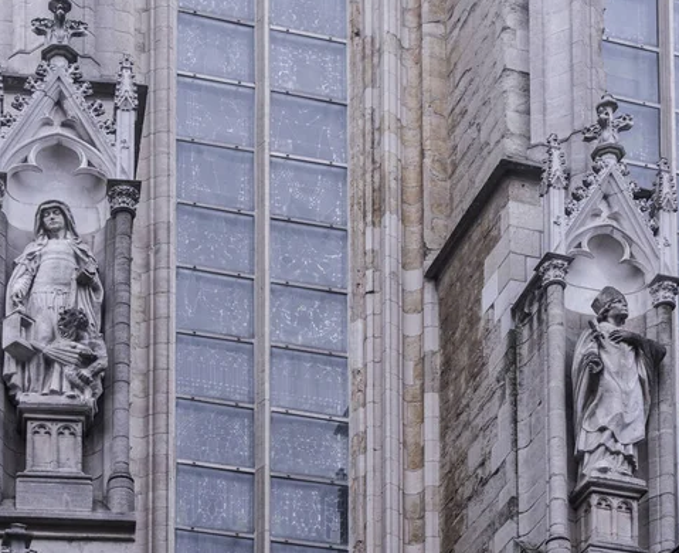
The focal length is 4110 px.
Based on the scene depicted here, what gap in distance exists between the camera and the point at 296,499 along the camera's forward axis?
94.2 feet

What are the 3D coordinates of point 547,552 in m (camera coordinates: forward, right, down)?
(26.21, 1.33, 1.76)

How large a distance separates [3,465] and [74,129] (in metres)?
2.60

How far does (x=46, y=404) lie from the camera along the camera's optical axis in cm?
2545

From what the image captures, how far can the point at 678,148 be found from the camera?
30.6m

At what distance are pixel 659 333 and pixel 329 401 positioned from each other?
2999 mm

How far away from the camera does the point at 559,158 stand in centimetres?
2770

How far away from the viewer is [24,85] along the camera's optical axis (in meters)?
27.1

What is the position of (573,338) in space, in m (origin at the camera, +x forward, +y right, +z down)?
(27.18, 1.55, 0.41)

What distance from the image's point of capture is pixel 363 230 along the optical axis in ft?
98.1

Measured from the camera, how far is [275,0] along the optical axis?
101ft

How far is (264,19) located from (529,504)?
5317mm

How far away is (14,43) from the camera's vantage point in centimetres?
2847

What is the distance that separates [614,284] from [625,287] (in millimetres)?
86

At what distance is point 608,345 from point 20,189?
397 centimetres

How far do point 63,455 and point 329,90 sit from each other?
5.95 m

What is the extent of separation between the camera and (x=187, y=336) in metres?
29.0

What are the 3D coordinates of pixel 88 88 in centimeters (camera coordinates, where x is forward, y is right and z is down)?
(2701, -165, -123)
